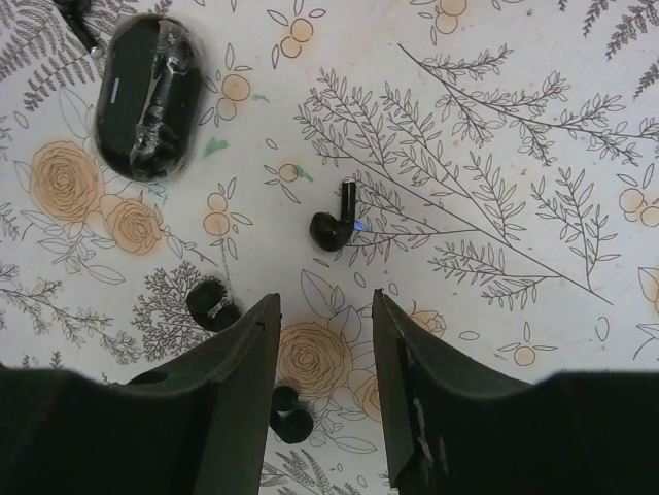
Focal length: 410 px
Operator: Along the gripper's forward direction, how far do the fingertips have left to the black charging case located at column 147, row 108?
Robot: The black charging case located at column 147, row 108: 63 mm.
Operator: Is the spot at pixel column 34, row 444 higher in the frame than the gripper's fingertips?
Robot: No.
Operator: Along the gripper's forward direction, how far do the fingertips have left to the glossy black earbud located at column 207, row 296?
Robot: The glossy black earbud located at column 207, row 296: 21 mm.
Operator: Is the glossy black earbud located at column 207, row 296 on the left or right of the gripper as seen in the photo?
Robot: For the glossy black earbud located at column 207, row 296, it's left.
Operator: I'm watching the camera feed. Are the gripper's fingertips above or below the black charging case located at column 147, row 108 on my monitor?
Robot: The gripper's fingertips appear below the black charging case located at column 147, row 108 in the camera image.
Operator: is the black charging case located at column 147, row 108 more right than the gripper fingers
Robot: no
